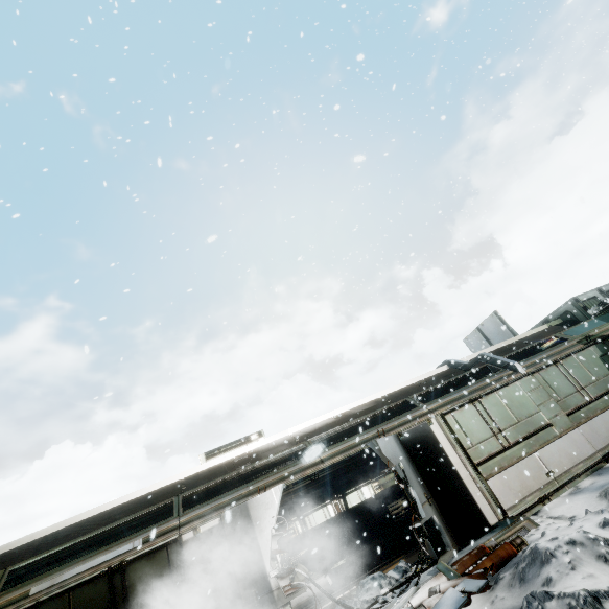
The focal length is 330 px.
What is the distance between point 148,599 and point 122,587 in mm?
556

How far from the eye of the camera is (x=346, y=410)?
12.3 meters

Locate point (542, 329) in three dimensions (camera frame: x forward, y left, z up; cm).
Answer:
(1594, -1124, -124)

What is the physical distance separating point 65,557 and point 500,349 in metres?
17.5

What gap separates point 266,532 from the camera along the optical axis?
6849 millimetres

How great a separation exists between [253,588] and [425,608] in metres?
3.18

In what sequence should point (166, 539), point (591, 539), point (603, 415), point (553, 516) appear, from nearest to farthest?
point (591, 539) < point (166, 539) < point (553, 516) < point (603, 415)

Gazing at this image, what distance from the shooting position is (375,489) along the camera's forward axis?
15.7 metres

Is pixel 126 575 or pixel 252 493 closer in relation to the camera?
pixel 126 575

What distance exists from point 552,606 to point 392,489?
42.2 feet

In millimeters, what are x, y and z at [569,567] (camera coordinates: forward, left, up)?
(4824, -3809, -3799)

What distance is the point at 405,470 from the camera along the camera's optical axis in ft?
26.4

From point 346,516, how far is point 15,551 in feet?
38.5

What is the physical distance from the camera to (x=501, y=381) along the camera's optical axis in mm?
10688

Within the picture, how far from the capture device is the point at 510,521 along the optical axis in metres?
7.70

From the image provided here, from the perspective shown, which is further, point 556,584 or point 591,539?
point 591,539

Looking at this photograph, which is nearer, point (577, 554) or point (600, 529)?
point (577, 554)

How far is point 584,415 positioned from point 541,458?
2301 mm

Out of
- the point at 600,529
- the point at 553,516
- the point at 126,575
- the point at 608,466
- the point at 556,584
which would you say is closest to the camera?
the point at 556,584

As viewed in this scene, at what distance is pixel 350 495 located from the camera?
15395mm

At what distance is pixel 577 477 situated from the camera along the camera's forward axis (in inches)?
350

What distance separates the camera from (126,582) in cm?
640

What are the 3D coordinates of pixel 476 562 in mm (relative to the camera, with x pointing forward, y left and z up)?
(6679, -3438, -5175)
